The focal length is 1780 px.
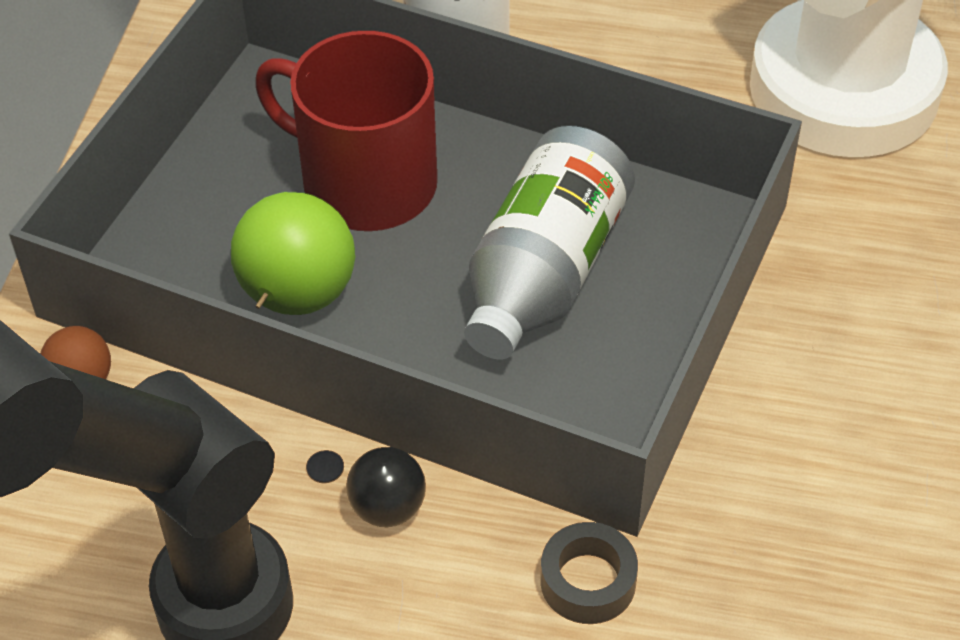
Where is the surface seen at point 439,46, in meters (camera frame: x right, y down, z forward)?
(-0.025, -0.172, 1.118)

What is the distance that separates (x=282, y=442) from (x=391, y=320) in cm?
10.3

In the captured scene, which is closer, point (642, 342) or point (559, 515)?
point (559, 515)

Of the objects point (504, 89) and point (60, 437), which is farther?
point (504, 89)

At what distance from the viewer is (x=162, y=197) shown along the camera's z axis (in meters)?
1.11

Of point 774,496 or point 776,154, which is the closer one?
point 774,496

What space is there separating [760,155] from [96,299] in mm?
401

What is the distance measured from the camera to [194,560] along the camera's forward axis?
854 mm

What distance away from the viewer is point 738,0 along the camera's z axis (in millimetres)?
1220

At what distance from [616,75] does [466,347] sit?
191 millimetres

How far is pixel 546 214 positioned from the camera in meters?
1.01

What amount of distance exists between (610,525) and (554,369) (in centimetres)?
10.8

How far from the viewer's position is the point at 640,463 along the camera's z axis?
0.90m

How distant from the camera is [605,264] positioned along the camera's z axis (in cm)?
107.0

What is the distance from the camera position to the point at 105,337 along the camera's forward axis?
1036 mm

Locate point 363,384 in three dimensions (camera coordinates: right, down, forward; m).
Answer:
(-0.063, 0.035, 0.956)

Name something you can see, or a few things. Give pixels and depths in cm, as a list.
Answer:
- ball (386, 487): 93.0 cm
- coin (325, 466): 98.3 cm

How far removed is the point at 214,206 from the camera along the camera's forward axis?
43.41 inches
